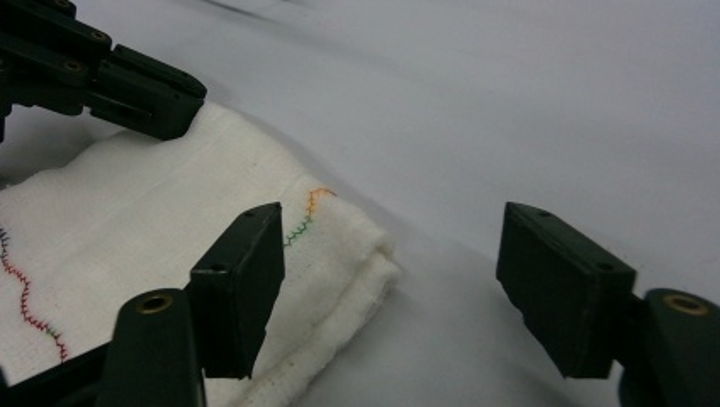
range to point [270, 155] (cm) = 14.2
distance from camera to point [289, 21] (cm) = 22.4
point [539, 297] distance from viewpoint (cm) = 7.8
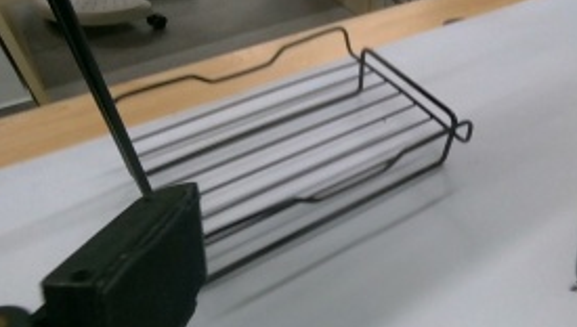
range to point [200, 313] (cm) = 25.7
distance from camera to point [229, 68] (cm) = 47.2
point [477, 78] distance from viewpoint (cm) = 41.0
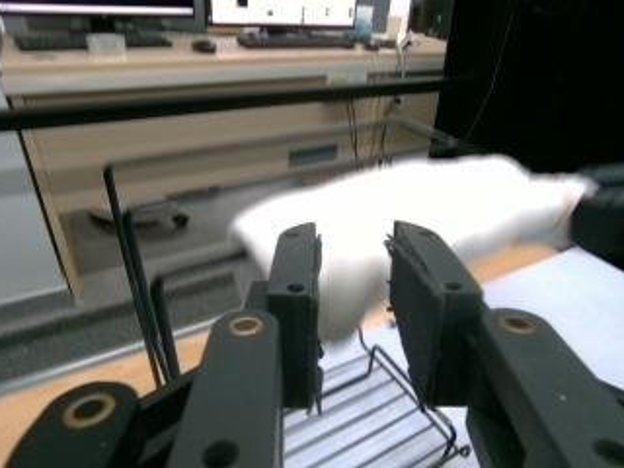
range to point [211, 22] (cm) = 155.0
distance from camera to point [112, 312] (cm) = 136.2
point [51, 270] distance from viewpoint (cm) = 129.3
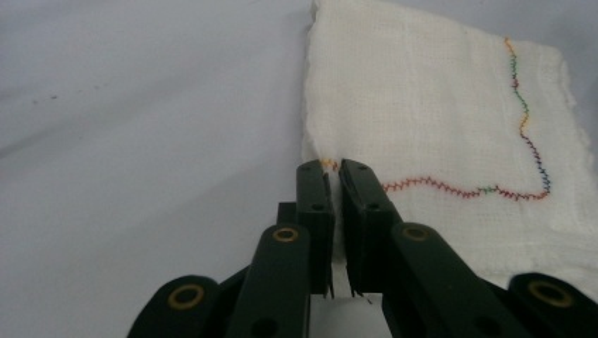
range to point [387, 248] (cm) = 7.0
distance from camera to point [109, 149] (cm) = 11.3
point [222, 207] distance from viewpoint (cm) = 11.2
